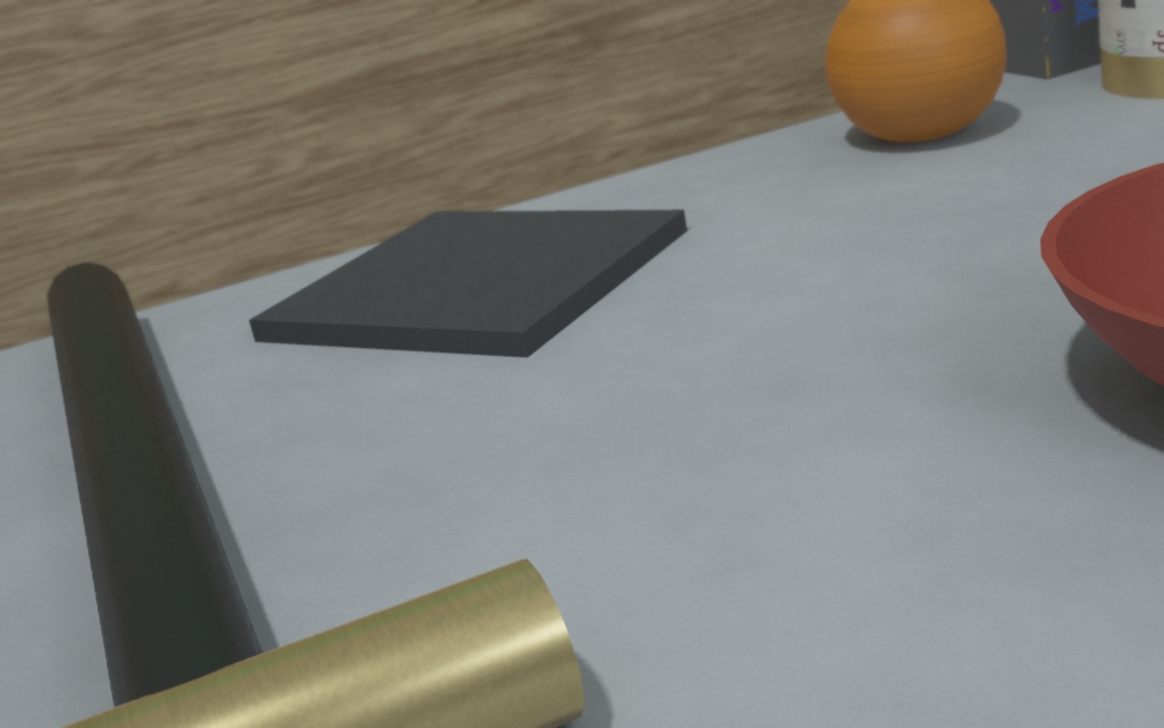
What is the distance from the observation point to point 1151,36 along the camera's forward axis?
0.49 m

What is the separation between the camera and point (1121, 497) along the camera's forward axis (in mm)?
259

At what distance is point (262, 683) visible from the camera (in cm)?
20.5

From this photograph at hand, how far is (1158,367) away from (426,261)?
0.25m

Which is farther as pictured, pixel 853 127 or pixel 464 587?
pixel 853 127

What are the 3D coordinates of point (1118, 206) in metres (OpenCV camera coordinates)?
(0.120, -0.035, 0.315)

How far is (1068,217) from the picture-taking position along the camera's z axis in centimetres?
30.3

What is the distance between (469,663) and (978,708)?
77 mm

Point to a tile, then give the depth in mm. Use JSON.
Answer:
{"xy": [473, 281], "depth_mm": 419}

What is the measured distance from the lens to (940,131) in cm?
48.2

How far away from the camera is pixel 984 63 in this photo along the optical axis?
0.47m

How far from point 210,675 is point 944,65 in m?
0.34

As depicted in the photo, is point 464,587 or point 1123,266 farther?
point 1123,266

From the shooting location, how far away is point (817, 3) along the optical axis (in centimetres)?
92.4

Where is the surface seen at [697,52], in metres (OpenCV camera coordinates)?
(0.074, -0.200, 0.902)

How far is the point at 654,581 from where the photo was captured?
26.1 centimetres

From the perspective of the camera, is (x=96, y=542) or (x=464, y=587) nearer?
(x=464, y=587)

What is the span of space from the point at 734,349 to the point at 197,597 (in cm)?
16.3
